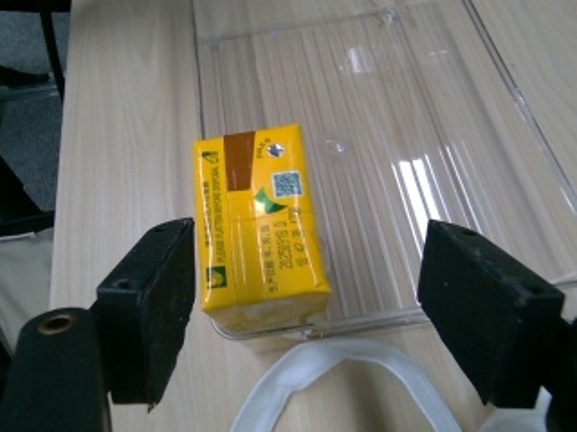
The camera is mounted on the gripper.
What's the distance from my viewpoint to the carton at (262, 227)? A rough figure will do. Spell it out.
One hundred twenty-seven millimetres.
Guess how far the spot at pixel (183, 382) is from the lens. A rough figure will do. Spell it out.
Two hundred fifteen millimetres.
What is the distance between the carton at (262, 227) and the spot at pixel (183, 382), measured point to point? A rough figure will do. Spell it out.
One hundred thirty-four millimetres.
